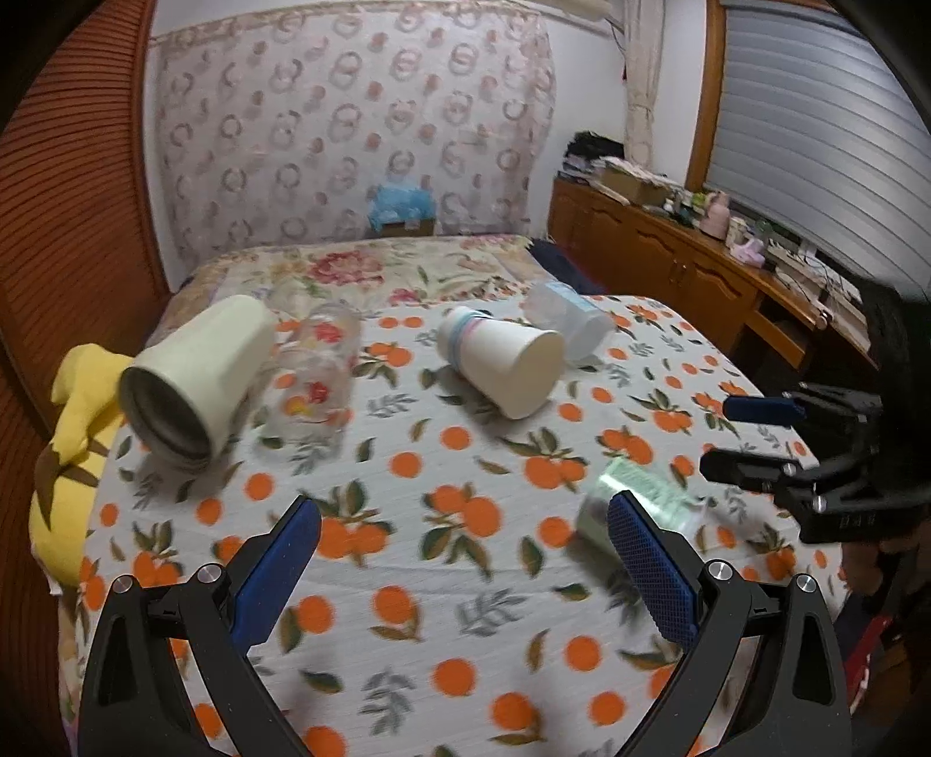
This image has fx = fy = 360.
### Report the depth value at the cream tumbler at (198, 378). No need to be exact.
17 centimetres

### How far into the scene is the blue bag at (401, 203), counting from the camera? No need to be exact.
180 centimetres

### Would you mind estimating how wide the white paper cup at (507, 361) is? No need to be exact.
6 centimetres

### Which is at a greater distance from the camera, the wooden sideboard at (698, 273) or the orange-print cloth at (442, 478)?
the wooden sideboard

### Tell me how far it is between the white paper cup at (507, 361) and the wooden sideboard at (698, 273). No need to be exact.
145 centimetres

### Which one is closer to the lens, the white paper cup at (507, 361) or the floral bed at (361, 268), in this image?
the white paper cup

